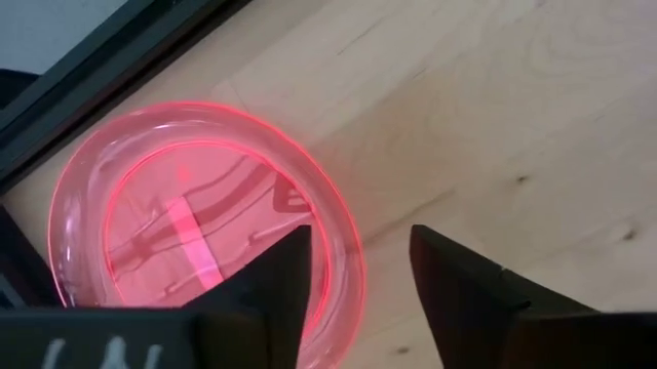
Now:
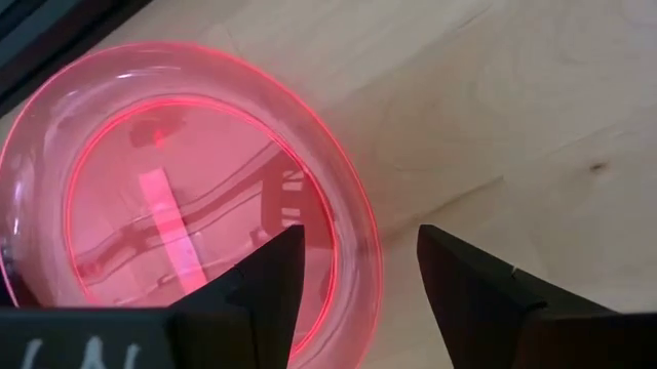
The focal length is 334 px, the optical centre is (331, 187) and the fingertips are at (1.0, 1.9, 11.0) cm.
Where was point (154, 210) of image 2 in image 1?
[176, 224]
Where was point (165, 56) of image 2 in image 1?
[183, 112]
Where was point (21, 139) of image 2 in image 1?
[70, 184]
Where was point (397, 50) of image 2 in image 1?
[367, 97]
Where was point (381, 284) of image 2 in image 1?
[365, 278]
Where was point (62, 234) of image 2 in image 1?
[103, 252]
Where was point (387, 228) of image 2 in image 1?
[367, 234]
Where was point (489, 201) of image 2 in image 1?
[443, 209]
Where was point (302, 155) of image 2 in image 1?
[295, 180]
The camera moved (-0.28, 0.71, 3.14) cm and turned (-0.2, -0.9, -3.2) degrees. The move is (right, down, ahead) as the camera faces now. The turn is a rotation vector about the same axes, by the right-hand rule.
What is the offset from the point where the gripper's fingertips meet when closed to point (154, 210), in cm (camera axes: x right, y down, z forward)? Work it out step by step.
In image 1: (176, 224)
Lens distortion: small
Without the rotation = (176, 224) rotated by (0.2, 0.9, 3.2) degrees = (181, 214)
Shift in x = 181 - 154 = 27 px
Pixels from centre = 181 - 331 = -150 px
Depth = (focal length * move right - pixels from centre * move ahead) / shift = (334 * (-0.28) - (-150) * 3.14) / 27 = (-93.52 - (-471)) / 27 = 377.48 / 27 = 14.0 cm
Right of the camera = (x - centre x) * depth / focal length = (154 - 331) * 14.0 / 334 = -7.4 cm
Down from the camera = (y - centre y) * depth / focal length = (210 - 187) * 14.0 / 334 = 1.0 cm
Offset = (right, down, depth) - fingertips = (-7.4, 1.0, 14.0) - (1.0, 1.9, 11.0) = (-8.4, -0.9, 3.0) cm
Is that point where the fingertips would close? no
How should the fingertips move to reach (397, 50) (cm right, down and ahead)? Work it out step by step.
In image 1: (367, 97)
Lens distortion: small
Without the rotation = (367, 97) rotated by (0.2, 0.9, 3.2) degrees = (377, 98)
Shift in y = 98 - 50 = 48 px
Pixels from centre = 98 - 187 = -89 px
Depth = (focal length * move down - pixels from centre * move ahead) / shift = (334 * 0.71 - (-89) * 3.14) / 48 = (237.14 - (-279.46)) / 48 = 516.6 / 48 = 10.8 cm
Right of the camera = (x - centre x) * depth / focal length = (397 - 331) * 10.8 / 334 = 2.1 cm
Down from the camera = (y - centre y) * depth / focal length = (50 - 187) * 10.8 / 334 = -4.4 cm
Offset = (right, down, depth) - fingertips = (2.1, -4.4, 10.8) - (1.0, 1.9, 11.0) = (1.1, -6.3, -0.2) cm
Is that point where the fingertips would close? no
